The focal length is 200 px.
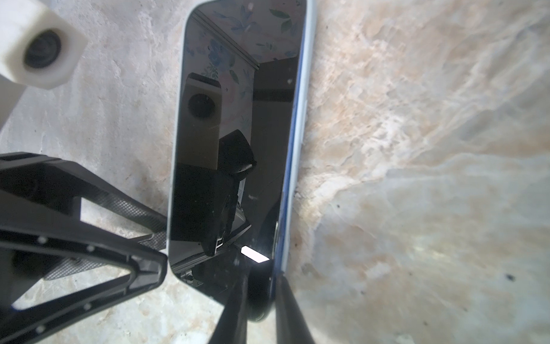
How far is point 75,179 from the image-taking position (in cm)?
10.8

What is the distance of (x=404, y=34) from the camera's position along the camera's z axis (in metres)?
0.086

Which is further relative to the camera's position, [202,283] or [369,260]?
[202,283]

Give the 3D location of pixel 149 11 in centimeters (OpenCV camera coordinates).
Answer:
(-8.5, -10.1, 13.1)

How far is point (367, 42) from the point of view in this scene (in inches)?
3.56

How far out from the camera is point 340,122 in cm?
9.6

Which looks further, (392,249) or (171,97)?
(171,97)

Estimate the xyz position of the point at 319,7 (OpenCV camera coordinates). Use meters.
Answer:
(0.020, -0.072, 0.096)

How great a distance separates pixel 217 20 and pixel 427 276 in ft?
0.491

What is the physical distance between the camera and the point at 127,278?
90mm

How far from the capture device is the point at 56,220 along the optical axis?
0.245 ft

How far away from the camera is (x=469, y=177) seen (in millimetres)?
82

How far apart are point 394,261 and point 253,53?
4.48 inches

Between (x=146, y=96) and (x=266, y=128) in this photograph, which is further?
(x=146, y=96)

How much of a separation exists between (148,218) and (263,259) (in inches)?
3.07

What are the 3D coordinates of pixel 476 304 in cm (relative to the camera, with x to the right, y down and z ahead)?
(7.7, 4.7, 8.3)

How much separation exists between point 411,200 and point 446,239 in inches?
0.71

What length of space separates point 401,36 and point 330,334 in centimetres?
13.0

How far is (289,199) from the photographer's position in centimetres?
9.5

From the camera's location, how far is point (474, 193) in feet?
0.267

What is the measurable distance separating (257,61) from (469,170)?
101 millimetres
